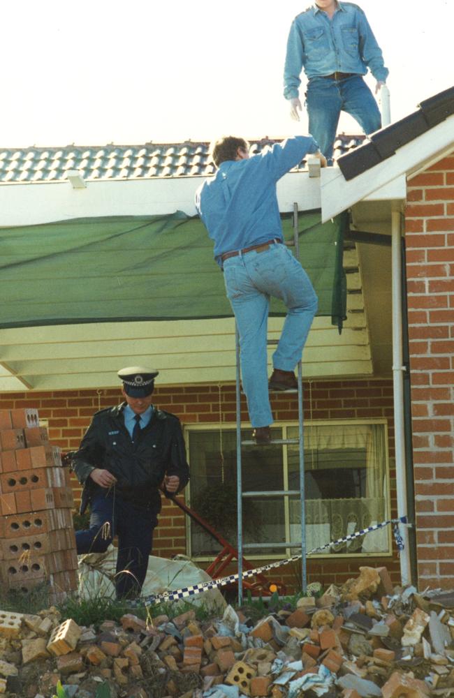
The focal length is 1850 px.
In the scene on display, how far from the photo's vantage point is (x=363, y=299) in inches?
580

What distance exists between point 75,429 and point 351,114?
6371 millimetres

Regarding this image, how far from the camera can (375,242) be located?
12.6m

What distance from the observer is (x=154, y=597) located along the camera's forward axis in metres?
11.5

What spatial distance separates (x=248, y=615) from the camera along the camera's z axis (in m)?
10.7

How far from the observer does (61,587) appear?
37.3ft

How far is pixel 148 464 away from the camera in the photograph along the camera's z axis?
13.0 meters

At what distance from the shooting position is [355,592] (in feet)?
34.4

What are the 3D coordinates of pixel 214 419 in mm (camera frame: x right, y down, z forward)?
(-130, 709, 18680)

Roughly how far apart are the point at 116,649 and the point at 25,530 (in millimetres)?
1889

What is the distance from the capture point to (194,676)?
9489mm

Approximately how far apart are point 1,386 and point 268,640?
907cm

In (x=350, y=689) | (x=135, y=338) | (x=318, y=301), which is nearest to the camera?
(x=350, y=689)

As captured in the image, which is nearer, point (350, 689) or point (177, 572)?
point (350, 689)

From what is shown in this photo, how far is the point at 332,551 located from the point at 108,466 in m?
5.54

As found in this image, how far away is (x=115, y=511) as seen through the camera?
12856 millimetres

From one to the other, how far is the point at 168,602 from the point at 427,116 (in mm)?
3389

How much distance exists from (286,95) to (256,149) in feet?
14.0

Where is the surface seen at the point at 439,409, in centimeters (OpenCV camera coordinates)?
(133, 38, 1161)

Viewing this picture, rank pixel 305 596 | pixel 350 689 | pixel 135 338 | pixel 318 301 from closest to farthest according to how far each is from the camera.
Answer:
pixel 350 689 → pixel 305 596 → pixel 318 301 → pixel 135 338

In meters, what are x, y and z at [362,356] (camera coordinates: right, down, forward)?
(1.26, 0.07, 17.22)

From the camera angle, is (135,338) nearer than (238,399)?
No

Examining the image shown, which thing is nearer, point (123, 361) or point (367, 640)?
point (367, 640)
